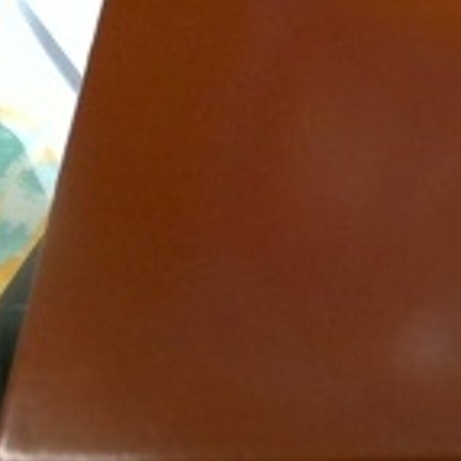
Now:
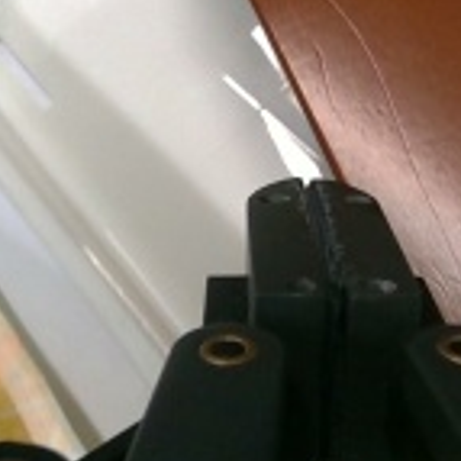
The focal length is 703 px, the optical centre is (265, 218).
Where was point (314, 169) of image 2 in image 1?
hidden
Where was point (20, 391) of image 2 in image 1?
hidden
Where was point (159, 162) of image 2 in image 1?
hidden
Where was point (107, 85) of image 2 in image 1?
hidden
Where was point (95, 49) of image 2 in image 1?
out of view
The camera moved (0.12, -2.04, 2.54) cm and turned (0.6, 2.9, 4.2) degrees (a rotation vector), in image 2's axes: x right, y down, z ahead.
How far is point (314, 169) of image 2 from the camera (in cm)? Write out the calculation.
In image 1: hidden, so can't triangulate
Depth ≈ 16.7 cm
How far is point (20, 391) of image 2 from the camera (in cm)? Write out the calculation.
In image 1: hidden, so can't triangulate
Depth ≈ 13.8 cm
